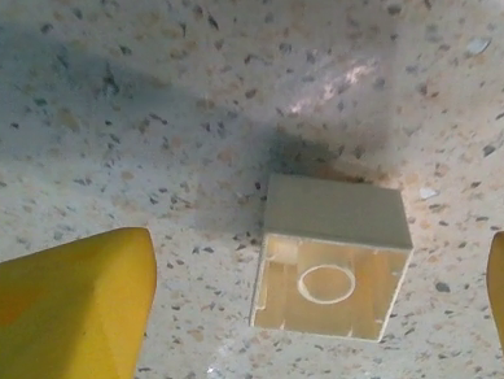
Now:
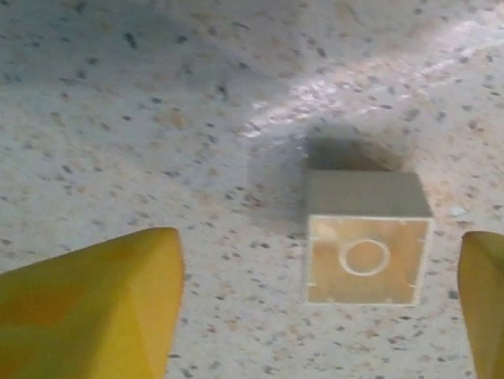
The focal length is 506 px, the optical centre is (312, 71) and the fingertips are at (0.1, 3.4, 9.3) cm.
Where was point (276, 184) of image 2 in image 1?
[203, 182]
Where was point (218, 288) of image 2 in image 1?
[168, 297]
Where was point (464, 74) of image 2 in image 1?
[399, 28]
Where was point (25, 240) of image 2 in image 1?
out of view
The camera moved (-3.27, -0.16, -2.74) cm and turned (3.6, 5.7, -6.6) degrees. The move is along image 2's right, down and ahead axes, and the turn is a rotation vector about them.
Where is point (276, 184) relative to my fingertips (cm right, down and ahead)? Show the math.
Same point in image 1: (203, 182)
Lens distortion: small
With the camera's turn undone = (203, 182) rotated by (-3.6, -5.7, 6.6) degrees = (132, 203)
Disparity in x = 132 - 276 = -144 px
Pixels from centre = 132 - 312 = -180 px
Depth = (focal length × move right - pixels from centre × move ahead) / disparity = (506 × (-3.27) - (-180) × (-2.74)) / (-144) = (-1654.62 - 493.2) / (-144) = -2147.82 / (-144) = 14.9 cm
Right of the camera = (x - centre x) × depth / focal length = (276 - 312) × 14.9 / 506 = -1.1 cm
Down from the camera = (y - centre y) × depth / focal length = (184 - 71) × 14.9 / 506 = 3.3 cm
Offset = (right, down, depth) - fingertips = (-1.1, 3.3, 14.9) - (0.1, 3.4, 9.3) = (-1.2, -0.1, 5.6) cm
Between the fingers? no
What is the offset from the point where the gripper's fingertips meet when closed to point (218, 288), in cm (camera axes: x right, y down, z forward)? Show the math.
Same point in image 1: (168, 297)
Lens distortion: small
With the camera's turn undone = (168, 297) rotated by (-3.6, -5.7, 6.6) degrees = (77, 323)
Disparity in x = 77 - 218 = -141 px
Pixels from centre = 77 - 312 = -235 px
Depth = (focal length × move right - pixels from centre × move ahead) / disparity = (506 × (-3.27) - (-235) × (-2.74)) / (-141) = (-1654.62 - 643.9) / (-141) = -2298.52 / (-141) = 16.3 cm
Right of the camera = (x - centre x) × depth / focal length = (218 - 312) × 16.3 / 506 = -3.0 cm
Down from the camera = (y - centre y) × depth / focal length = (288 - 71) × 16.3 / 506 = 7.0 cm
Offset = (right, down, depth) - fingertips = (-3.0, 7.0, 16.3) - (0.1, 3.4, 9.3) = (-3.1, 3.6, 7.0) cm
Between the fingers? no
